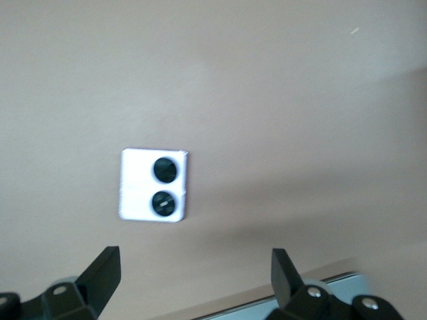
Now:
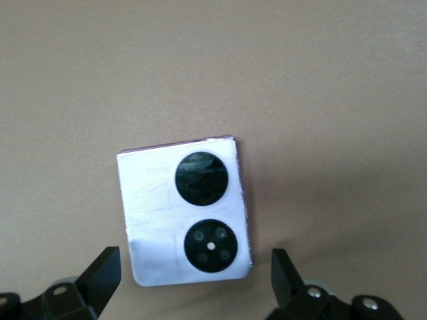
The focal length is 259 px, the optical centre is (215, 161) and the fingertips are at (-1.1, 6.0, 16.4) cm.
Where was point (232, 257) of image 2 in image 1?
[173, 211]
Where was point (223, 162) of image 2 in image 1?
[176, 165]
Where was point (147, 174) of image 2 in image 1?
[138, 162]
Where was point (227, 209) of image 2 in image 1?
[174, 187]
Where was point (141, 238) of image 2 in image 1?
[128, 194]
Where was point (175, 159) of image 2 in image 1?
[154, 157]
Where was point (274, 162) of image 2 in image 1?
[205, 168]
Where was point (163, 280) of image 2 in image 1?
[135, 217]
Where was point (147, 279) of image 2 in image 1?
[127, 215]
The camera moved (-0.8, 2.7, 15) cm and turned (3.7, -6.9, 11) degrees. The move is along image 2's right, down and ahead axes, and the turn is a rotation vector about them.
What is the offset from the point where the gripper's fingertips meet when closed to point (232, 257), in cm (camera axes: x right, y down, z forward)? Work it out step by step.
In image 1: (173, 211)
Lens distortion: small
Corrected for the turn = (173, 211) rotated by (-3.7, 6.9, -11) degrees = (216, 232)
Parallax in y = 232 - 257 = -25 px
Pixels from centre = 232 - 161 = 71 px
Depth = (focal length * move down - pixels from centre * move ahead) / parallax = (259 * 2.7 - 71 * 15) / (-25) = (699.3 - 1065) / (-25) = -365.7 / (-25) = 14.6 cm
Right of the camera = (x - centre x) * depth / focal length = (232 - 215) * 14.6 / 259 = 1.0 cm
Down from the camera = (y - centre y) * depth / focal length = (257 - 161) * 14.6 / 259 = 5.4 cm
Offset = (right, down, depth) - fingertips = (1.0, 5.4, 14.6) - (-1.1, 6.0, 16.4) = (2.1, -0.6, -1.8) cm
Would closing now pinch that exact spot? maybe
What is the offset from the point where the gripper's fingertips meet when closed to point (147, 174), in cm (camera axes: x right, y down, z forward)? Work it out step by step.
In image 1: (138, 162)
Lens distortion: small
Corrected for the turn = (138, 162) rotated by (-3.7, 6.9, -11) degrees = (174, 190)
Parallax in x = 174 - 147 = 27 px
Pixels from centre = 174 - 215 = -41 px
Depth = (focal length * move right - pixels from centre * move ahead) / parallax = (259 * (-0.8) - (-41) * 15) / 27 = (-207.2 - (-615)) / 27 = 407.8 / 27 = 15.1 cm
Right of the camera = (x - centre x) * depth / focal length = (147 - 215) * 15.1 / 259 = -4.0 cm
Down from the camera = (y - centre y) * depth / focal length = (174 - 161) * 15.1 / 259 = 0.8 cm
Offset = (right, down, depth) - fingertips = (-4.0, 0.8, 15.1) - (-1.1, 6.0, 16.4) = (-2.9, -5.2, -1.3) cm
Would closing now pinch that exact spot? no
